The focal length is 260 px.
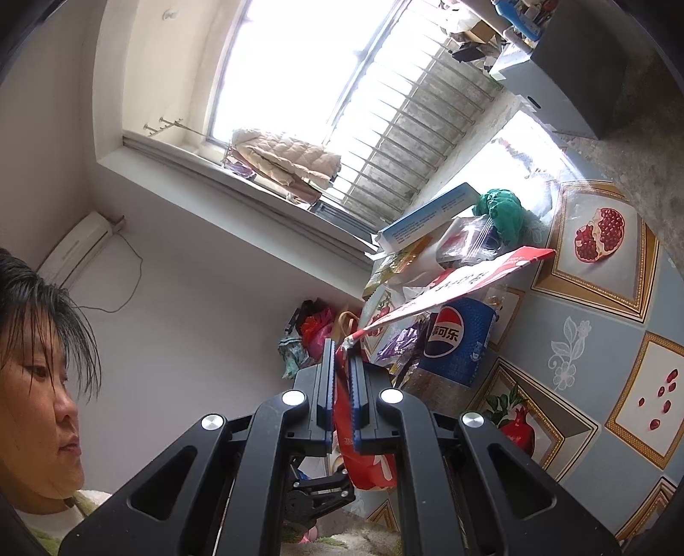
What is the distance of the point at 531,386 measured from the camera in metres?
0.163

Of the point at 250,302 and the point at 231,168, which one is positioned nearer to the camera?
the point at 250,302

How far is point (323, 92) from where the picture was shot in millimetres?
1995

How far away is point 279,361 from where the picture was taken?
5.349 ft

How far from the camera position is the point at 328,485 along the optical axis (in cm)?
22.0

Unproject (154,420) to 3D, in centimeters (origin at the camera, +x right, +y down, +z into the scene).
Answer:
(-105.5, 78.1, 108.0)

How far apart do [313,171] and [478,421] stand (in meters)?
2.057

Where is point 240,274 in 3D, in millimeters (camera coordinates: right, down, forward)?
(-628, -57, 1602)

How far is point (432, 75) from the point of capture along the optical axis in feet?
5.084

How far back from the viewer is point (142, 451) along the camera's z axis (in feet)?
3.083

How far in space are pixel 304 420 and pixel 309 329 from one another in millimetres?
1450

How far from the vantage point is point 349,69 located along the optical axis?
70.76 inches

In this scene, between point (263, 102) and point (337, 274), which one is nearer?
point (337, 274)

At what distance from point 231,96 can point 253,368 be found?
268.5 cm

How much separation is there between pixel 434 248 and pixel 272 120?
2.696 m

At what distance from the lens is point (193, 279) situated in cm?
163.6

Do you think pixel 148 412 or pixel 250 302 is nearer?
pixel 148 412
